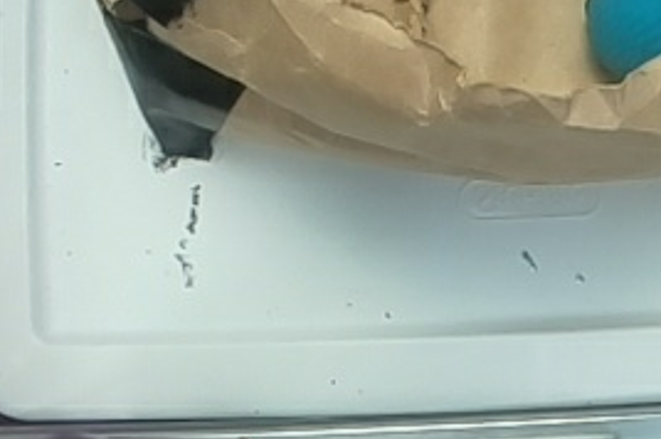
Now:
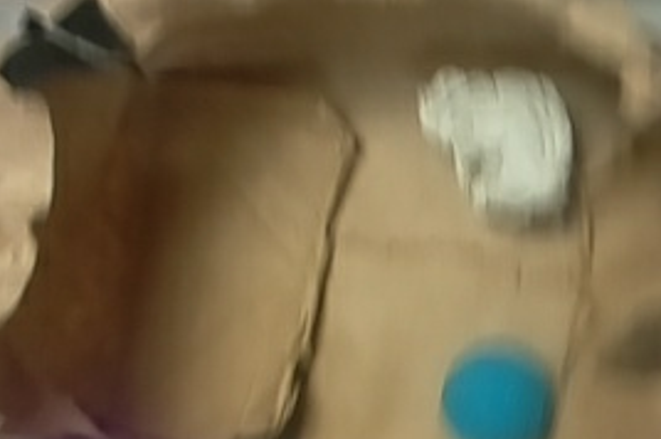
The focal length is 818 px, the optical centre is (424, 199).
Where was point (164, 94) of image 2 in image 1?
out of view
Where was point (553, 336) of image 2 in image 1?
out of view
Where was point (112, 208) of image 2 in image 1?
out of view
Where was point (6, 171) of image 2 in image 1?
out of view
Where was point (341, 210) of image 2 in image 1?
out of view
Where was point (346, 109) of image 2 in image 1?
out of view
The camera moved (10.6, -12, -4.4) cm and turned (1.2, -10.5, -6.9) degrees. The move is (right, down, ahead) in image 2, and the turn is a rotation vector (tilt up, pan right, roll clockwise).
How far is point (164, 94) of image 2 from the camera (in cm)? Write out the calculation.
Match in image 1: out of view, so can't triangulate
Estimated depth: about 35.0 cm
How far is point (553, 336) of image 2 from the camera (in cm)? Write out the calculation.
Match in image 1: out of view, so can't triangulate
Estimated depth: about 31.3 cm
